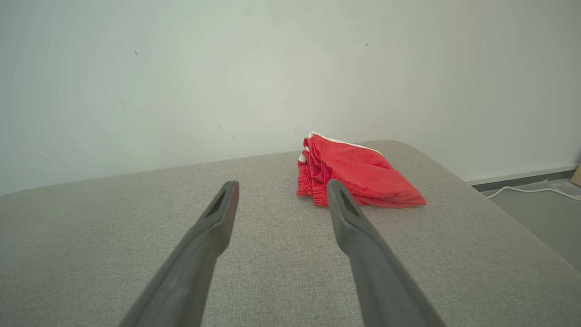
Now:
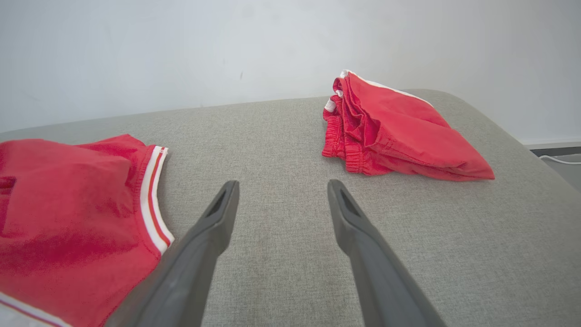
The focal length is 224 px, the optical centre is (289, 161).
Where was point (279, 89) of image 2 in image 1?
[266, 146]
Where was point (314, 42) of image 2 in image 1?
[292, 109]
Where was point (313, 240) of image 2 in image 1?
[290, 257]
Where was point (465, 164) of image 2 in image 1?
[398, 194]
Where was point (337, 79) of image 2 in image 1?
[305, 138]
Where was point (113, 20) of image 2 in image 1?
[129, 98]
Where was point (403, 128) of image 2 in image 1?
[353, 171]
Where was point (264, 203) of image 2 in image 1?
[253, 233]
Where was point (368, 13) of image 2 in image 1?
[331, 86]
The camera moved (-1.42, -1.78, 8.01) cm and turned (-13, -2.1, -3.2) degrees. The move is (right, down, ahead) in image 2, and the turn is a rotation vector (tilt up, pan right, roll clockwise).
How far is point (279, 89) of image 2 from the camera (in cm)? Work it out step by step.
Same point in image 1: (266, 146)
Lens distortion: small
Without the rotation = (266, 146) rotated by (13, 2.1, 3.2) degrees = (276, 92)
Shift in x = 276 - 279 = -3 px, too small to triangulate
Depth ≈ 54.0 cm
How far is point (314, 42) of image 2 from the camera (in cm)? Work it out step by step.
Same point in image 1: (292, 109)
Lens distortion: small
Without the rotation = (292, 109) rotated by (13, 2.1, 3.2) degrees = (306, 52)
Shift in y = 52 - 42 = 10 px
Pixels from centre = 52 - 161 = -109 px
Depth = (focal length * move down - pixels from centre * move ahead) / shift = (224 * (-1.78) - (-109) * 8.01) / 10 = (-398.72 - (-873.09)) / 10 = 474.37 / 10 = 47.4 cm
